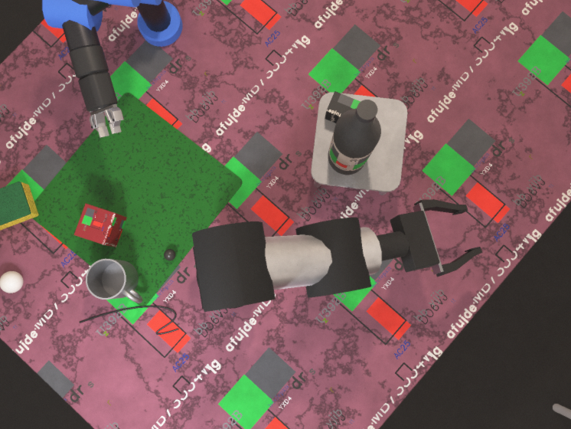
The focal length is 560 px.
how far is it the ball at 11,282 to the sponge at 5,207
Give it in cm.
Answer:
Roughly 15.6 cm
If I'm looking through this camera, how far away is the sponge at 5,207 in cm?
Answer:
Roughly 117.2 cm
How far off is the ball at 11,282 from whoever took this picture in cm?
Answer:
Roughly 115.2 cm
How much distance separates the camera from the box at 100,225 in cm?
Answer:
Roughly 112.7 cm
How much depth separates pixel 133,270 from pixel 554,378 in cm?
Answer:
Roughly 83.5 cm
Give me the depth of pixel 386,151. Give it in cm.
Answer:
Roughly 110.4 cm
